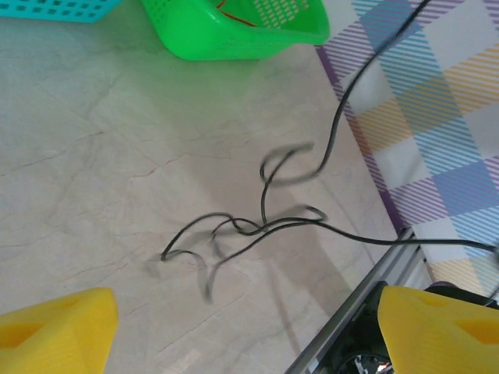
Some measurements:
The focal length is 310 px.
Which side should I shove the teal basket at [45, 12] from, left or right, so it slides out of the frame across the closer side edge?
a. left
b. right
b. right
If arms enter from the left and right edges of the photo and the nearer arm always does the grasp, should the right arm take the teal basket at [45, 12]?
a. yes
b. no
b. no
